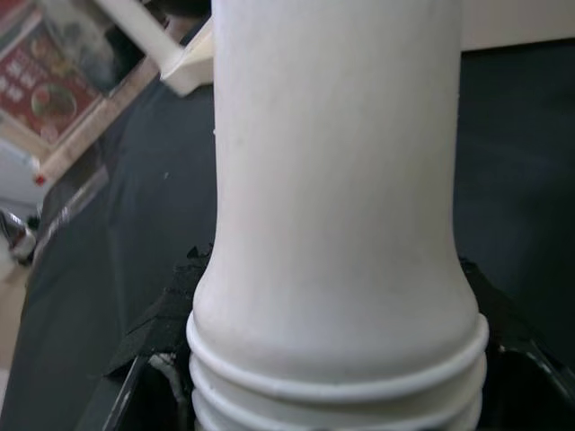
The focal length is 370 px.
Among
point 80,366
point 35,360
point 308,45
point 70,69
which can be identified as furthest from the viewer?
point 70,69

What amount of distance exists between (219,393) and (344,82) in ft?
0.164

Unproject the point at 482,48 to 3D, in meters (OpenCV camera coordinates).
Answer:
(0.099, -0.087, 0.189)

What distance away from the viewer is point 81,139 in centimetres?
82.2

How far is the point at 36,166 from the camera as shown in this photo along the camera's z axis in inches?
32.78

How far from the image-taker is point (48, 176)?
0.811 meters

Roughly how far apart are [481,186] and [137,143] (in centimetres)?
43.3

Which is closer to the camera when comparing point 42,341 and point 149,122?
point 42,341

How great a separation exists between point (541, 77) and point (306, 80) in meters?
0.155

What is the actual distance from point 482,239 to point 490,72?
3.74 inches

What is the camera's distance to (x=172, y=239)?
27.7 cm

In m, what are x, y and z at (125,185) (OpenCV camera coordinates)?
(-0.185, -0.035, 0.408)

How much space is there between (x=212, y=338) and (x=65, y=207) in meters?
0.536

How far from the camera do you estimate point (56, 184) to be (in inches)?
24.45

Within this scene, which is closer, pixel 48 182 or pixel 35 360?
pixel 35 360

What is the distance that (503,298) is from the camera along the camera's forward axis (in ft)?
0.233

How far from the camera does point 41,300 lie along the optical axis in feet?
1.202

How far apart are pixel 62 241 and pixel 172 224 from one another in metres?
0.223

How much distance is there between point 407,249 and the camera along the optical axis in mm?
55

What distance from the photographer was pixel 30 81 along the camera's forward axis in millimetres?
764

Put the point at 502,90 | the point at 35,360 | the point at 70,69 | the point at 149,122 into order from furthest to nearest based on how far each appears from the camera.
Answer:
1. the point at 70,69
2. the point at 149,122
3. the point at 35,360
4. the point at 502,90

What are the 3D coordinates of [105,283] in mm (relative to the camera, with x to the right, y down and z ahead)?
(-154, 55, 303)

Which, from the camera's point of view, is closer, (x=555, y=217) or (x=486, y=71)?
(x=555, y=217)
